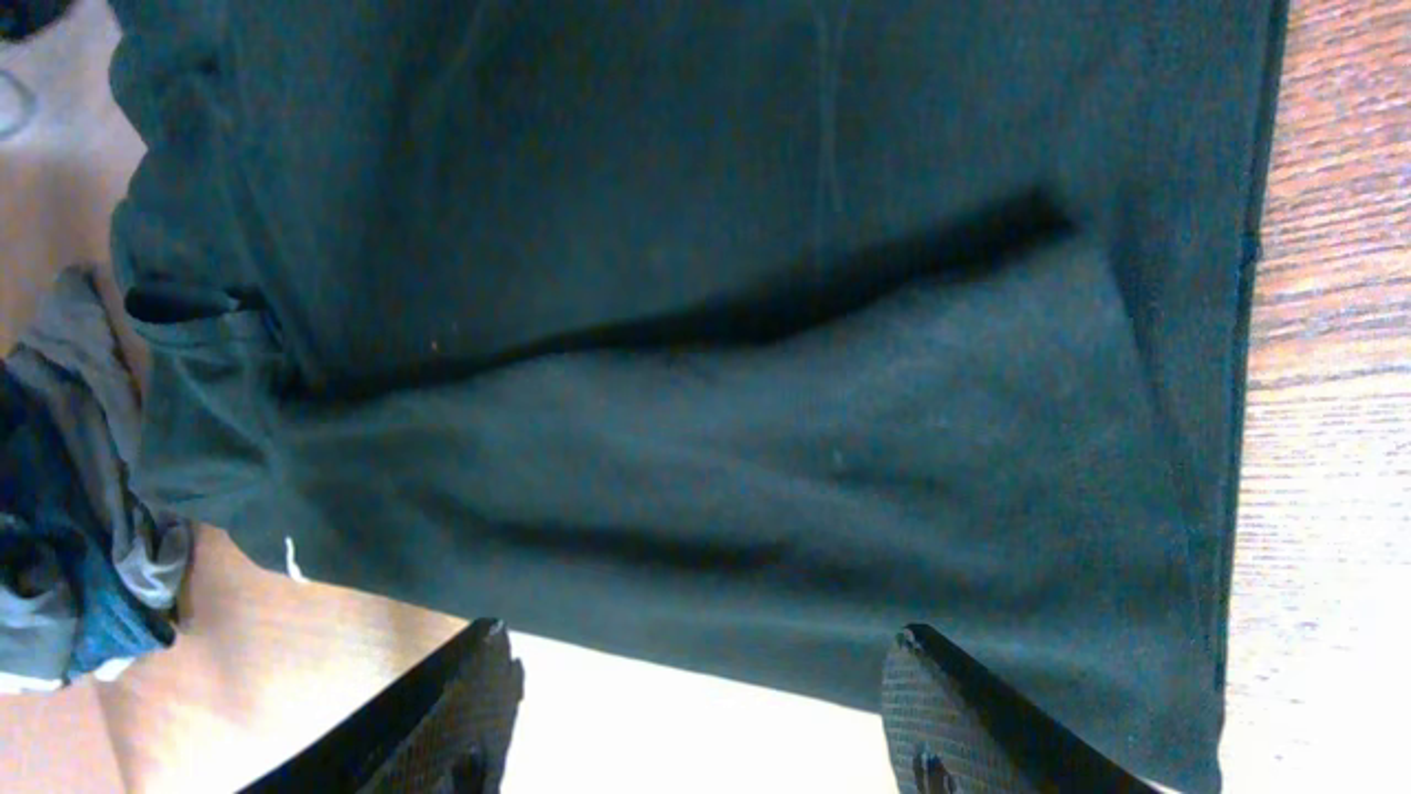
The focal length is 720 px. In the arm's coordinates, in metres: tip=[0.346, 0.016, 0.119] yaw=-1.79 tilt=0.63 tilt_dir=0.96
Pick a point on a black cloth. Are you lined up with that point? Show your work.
Black cloth: pixel (688, 316)
Spot straight below the gripper: (956, 450)
Offset right in the picture ~ -0.090 m
Offset up in the picture ~ 0.031 m
Picture right, in the arm's axes = (cos(yaw), sin(yaw)) = (cos(-1.79), sin(-1.79)) = (-0.217, -0.976)
Picture up, in the arm's axes = (-sin(yaw), cos(yaw)) = (0.976, -0.217)
Move = offset right * picture right + offset up * picture up = -0.090 * (-0.217, -0.976) + 0.031 * (0.976, -0.217) = (0.050, 0.081) m
Goal = tip + move = (0.346, 0.016) + (0.050, 0.081) = (0.396, 0.097) m
Length of the move = sqrt(0.050**2 + 0.081**2) = 0.095 m
Lined up (within 0.02 m)? 0.095 >= 0.02, so no
